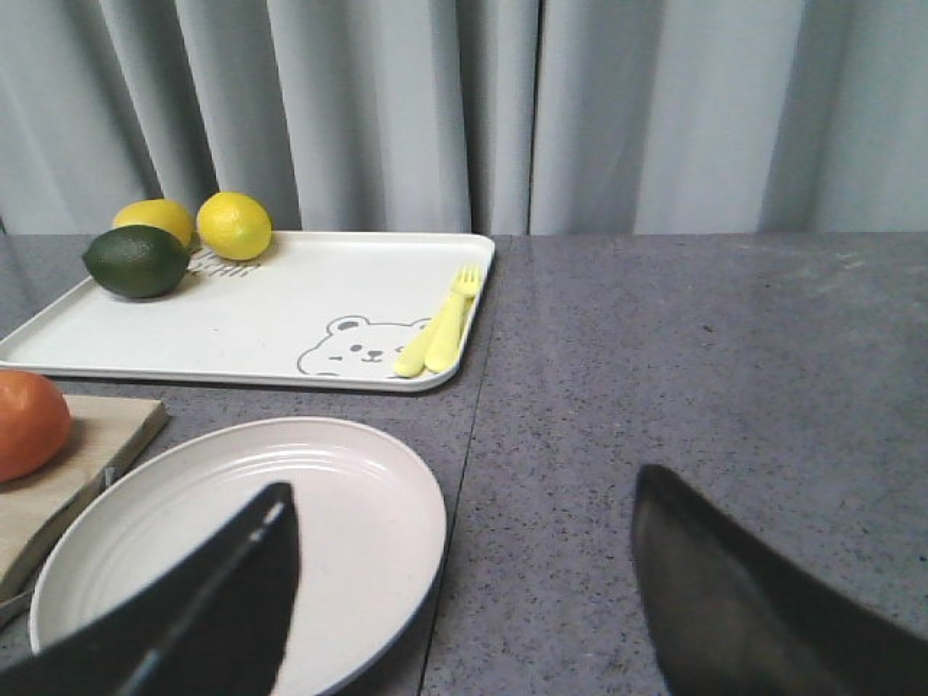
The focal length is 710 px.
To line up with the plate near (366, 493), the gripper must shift left.
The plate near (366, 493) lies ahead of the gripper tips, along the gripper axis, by 26 centimetres.
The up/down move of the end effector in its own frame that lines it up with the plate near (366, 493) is 16 centimetres down.
